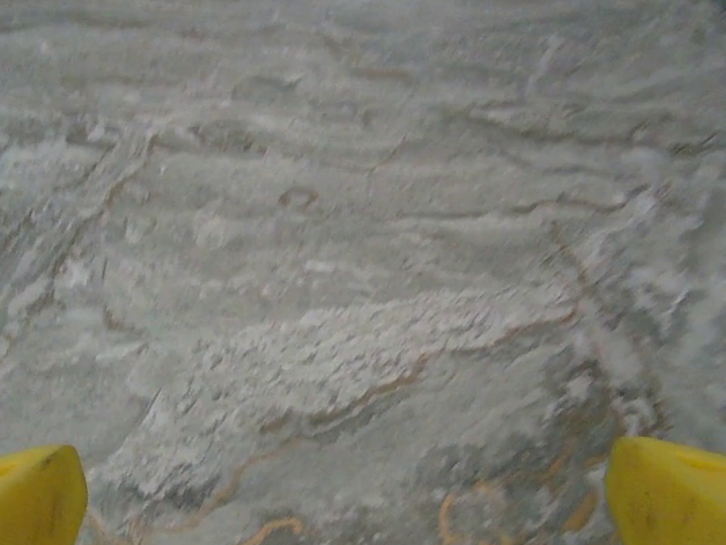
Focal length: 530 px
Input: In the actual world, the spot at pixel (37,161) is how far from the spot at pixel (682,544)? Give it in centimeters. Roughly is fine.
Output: About 25 centimeters, straight-line.
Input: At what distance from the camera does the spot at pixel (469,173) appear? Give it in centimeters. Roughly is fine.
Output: The depth is 21 centimeters.
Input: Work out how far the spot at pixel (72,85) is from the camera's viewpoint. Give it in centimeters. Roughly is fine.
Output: Somewhere near 25 centimeters.
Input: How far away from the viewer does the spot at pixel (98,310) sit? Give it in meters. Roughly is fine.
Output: It's 0.18 meters away.
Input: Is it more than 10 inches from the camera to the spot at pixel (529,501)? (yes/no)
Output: No.
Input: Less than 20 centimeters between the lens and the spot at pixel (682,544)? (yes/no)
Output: Yes.
